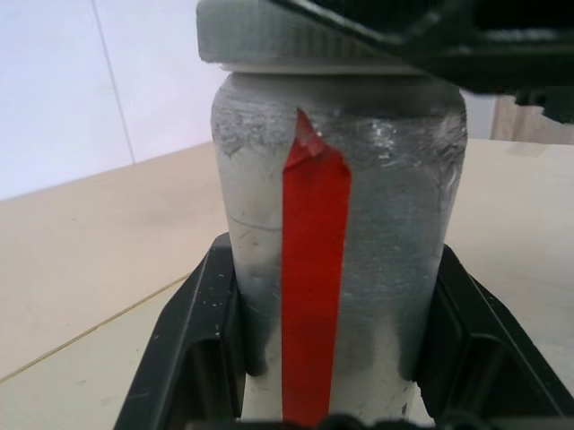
the point at column 6, row 405 to the point at column 451, row 406 depth separation (meters): 0.128
camera range to the point at column 144, row 164 (meters): 0.659
the point at column 426, row 227 z distance from camera (meters): 0.058
the point at column 399, row 350 range from camera (meters): 0.066
camera range to the point at column 473, row 299 (meters): 0.064
distance camera to the point at column 265, row 362 (meters): 0.071
